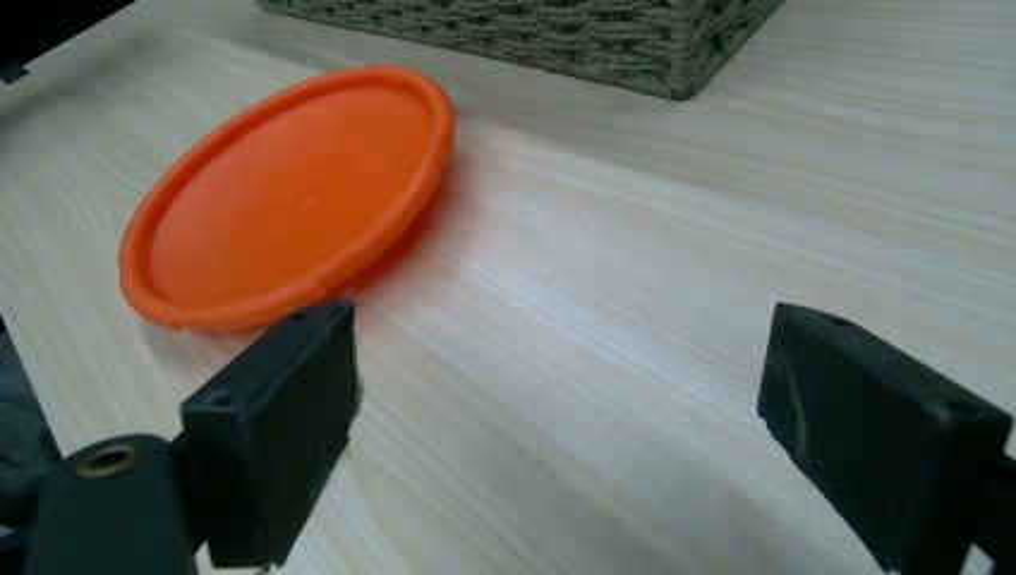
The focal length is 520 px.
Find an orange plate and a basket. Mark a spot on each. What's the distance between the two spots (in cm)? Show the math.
Orange plate: at (298, 190), depth ≈ 23.7 cm
Basket: at (650, 46), depth ≈ 20.1 cm
Offset across the image ≈ 15.9 cm
Depth offset = 23.7 − 20.1 = 3.6 cm
Distance = √(offset across the image² + depth offset²) = √(15.9² + 3.6²) = 16.3 cm
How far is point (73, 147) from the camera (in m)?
0.351
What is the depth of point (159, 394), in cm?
18.9
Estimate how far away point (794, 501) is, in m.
0.117
